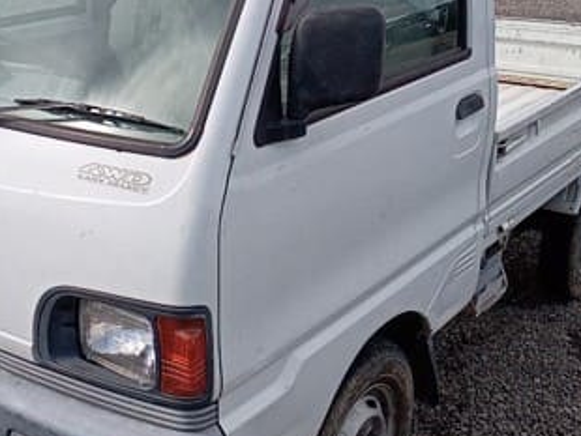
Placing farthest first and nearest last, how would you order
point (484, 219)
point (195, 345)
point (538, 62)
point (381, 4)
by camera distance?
1. point (538, 62)
2. point (484, 219)
3. point (381, 4)
4. point (195, 345)

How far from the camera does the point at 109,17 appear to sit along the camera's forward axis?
7.78ft

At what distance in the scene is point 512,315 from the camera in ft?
15.1

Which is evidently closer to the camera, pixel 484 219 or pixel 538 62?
pixel 484 219

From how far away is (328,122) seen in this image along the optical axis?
2.32 m

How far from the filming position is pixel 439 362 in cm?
408

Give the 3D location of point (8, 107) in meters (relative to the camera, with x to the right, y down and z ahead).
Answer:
(-0.71, -0.28, 2.26)

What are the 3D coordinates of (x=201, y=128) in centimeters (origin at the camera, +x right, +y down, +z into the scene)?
(-20, -20, 202)

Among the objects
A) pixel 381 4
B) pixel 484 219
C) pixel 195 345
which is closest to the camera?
pixel 195 345

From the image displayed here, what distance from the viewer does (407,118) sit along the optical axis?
2654 millimetres

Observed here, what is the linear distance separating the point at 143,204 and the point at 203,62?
40cm

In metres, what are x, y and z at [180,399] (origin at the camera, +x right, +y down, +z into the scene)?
(-0.24, 0.40, 2.05)

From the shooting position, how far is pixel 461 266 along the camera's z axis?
3.16 m

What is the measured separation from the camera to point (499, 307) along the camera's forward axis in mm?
4677

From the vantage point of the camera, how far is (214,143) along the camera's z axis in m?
2.00

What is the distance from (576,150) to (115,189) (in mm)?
2679

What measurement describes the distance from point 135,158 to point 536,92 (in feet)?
10.8

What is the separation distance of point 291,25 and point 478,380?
2266mm

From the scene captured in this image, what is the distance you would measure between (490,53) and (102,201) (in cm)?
164

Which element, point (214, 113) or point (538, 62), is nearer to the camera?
point (214, 113)

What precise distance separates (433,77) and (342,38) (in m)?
0.79

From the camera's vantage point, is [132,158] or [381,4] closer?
[132,158]

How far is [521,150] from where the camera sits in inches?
138
